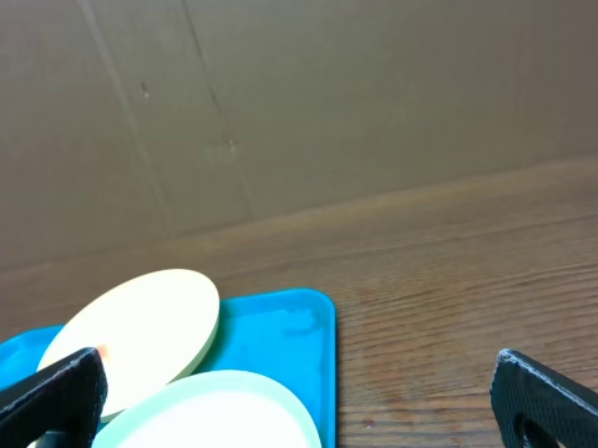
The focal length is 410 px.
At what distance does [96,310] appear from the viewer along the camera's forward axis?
0.45 metres

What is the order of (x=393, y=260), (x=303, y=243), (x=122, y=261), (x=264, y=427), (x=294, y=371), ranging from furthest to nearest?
1. (x=122, y=261)
2. (x=303, y=243)
3. (x=393, y=260)
4. (x=294, y=371)
5. (x=264, y=427)

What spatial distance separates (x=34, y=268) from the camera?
0.72 m

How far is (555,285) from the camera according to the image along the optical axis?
0.35m

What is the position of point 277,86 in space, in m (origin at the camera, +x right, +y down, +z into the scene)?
(-0.031, -0.195, 0.570)

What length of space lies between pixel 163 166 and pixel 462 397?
528mm

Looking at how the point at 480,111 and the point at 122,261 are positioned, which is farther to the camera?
the point at 122,261

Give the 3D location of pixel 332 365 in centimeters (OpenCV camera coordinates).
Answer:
(2.6, 11.2, 32.1)

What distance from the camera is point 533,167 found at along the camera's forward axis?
1.869ft

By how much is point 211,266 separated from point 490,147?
1.415ft

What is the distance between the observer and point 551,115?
0.56 metres

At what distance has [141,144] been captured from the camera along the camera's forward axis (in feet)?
2.05

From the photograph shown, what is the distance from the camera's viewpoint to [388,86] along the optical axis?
558 millimetres

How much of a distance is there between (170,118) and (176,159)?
64mm

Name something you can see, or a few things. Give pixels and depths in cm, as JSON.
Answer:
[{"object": "tray", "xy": [288, 326], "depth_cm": 39.1}]

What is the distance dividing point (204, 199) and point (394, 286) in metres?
0.36

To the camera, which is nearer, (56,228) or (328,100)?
(328,100)

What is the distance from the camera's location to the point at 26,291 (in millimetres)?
634
